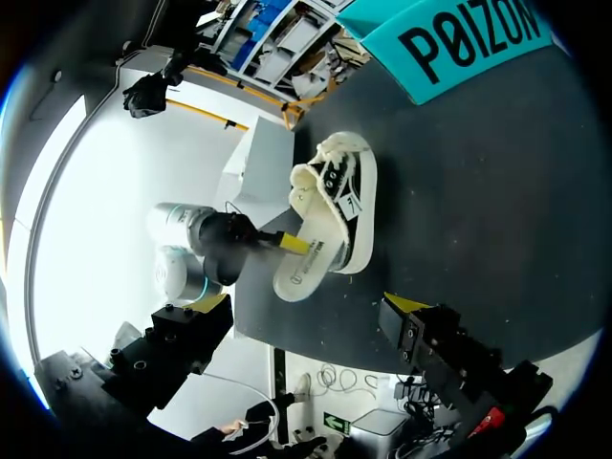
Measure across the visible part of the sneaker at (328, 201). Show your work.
Actual span ~ 13.4 cm
Endpoints: (289, 200), (373, 204)
Span in the image = sqrt((373 - 289)**2 + (204 - 200)**2) = 84 px
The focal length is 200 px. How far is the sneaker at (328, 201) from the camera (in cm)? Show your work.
Distance from the camera = focal length * actual span / span in the image = 200 * 13.4 / 84 = 31.9 cm
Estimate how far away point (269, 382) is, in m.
1.438
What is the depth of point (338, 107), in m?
0.463
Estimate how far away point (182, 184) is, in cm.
141.5
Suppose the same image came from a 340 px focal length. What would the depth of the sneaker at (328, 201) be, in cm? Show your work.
Distance from the camera = focal length * actual span / span in the image = 340 * 13.4 / 84 = 54.2 cm
